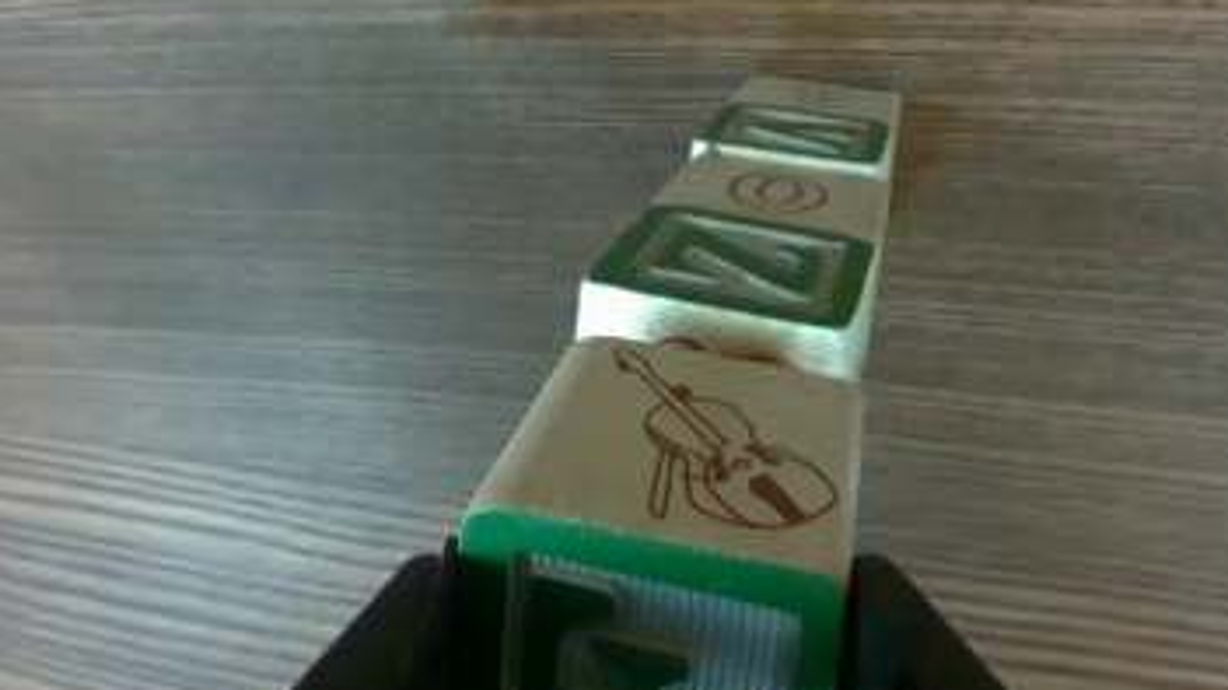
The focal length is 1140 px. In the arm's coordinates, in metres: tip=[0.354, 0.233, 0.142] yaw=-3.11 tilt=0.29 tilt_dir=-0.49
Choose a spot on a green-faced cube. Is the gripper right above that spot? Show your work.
Green-faced cube: pixel (669, 495)
Spot straight below the gripper: (651, 610)
Error right in the image ~ 0.001 m
Error up in the image ~ 0.011 m
Image right, in the arm's axes = (cos(yaw), sin(yaw)) = (cos(-3.11), sin(-3.11)) = (-1.000, -0.032)
Image up, in the arm's axes = (-sin(yaw), cos(yaw)) = (0.032, -1.000)
Move = error right * image right + error up * image up = 0.001 * (-1.000, -0.032) + 0.011 * (0.032, -1.000) = (-0.001, -0.011) m
Target = tip + move = (0.354, 0.233) + (-0.001, -0.011) = (0.353, 0.222) m
Distance to move = sqrt((-0.001)**2 + (-0.011)**2) = 0.011 m
Lined up (within 0.02 m)? 0.011 < 0.02, so yes
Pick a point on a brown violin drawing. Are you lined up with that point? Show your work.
Brown violin drawing: pixel (753, 488)
Spot straight below the gripper: (651, 610)
Error right in the image ~ 0.007 m
Error up in the image ~ 0.011 m
Image right, in the arm's axes = (cos(yaw), sin(yaw)) = (cos(-3.11), sin(-3.11)) = (-1.000, -0.032)
Image up, in the arm's axes = (-sin(yaw), cos(yaw)) = (0.032, -1.000)
Move = error right * image right + error up * image up = 0.007 * (-1.000, -0.032) + 0.011 * (0.032, -1.000) = (-0.007, -0.011) m
Target = tip + move = (0.354, 0.233) + (-0.007, -0.011) = (0.347, 0.222) m
Distance to move = sqrt((-0.007)**2 + (-0.011)**2) = 0.013 m
Lined up (within 0.02 m)? 0.013 < 0.02, so yes
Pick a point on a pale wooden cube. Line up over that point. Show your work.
Pale wooden cube: pixel (739, 271)
Spot straight below the gripper: (651, 610)
Error right in the image ~ -0.002 m
Error up in the image ~ 0.014 m
Image right, in the arm's axes = (cos(yaw), sin(yaw)) = (cos(-3.11), sin(-3.11)) = (-1.000, -0.032)
Image up, in the arm's axes = (-sin(yaw), cos(yaw)) = (0.032, -1.000)
Move = error right * image right + error up * image up = -0.002 * (-1.000, -0.032) + 0.014 * (0.032, -1.000) = (0.002, -0.014) m
Target = tip + move = (0.354, 0.233) + (0.002, -0.014) = (0.356, 0.219) m
Distance to move = sqrt(0.002**2 + (-0.014)**2) = 0.014 m
Lined up before moving (within 0.02 m)? 0.014 < 0.02, so yes
